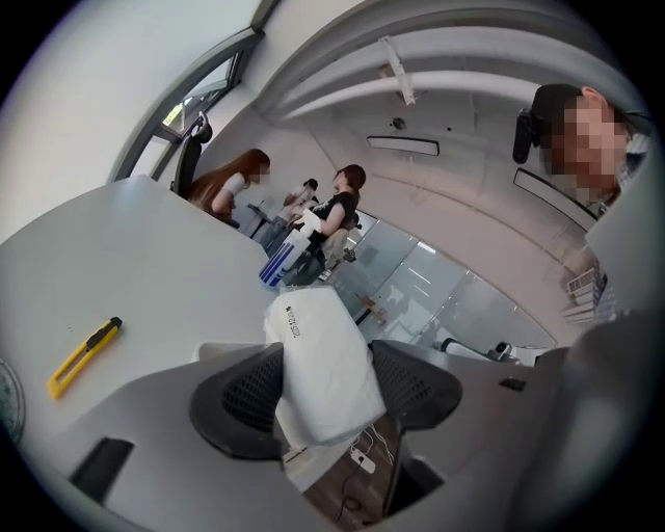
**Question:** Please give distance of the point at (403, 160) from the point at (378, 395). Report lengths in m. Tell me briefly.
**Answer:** Close to 3.57 meters.

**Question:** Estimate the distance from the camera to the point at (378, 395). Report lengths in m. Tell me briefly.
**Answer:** 0.07 meters, roughly.

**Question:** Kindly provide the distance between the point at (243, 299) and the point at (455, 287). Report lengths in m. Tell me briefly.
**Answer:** Estimated: 3.04 meters.

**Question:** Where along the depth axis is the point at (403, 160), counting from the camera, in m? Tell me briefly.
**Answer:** Approximately 2.55 meters.

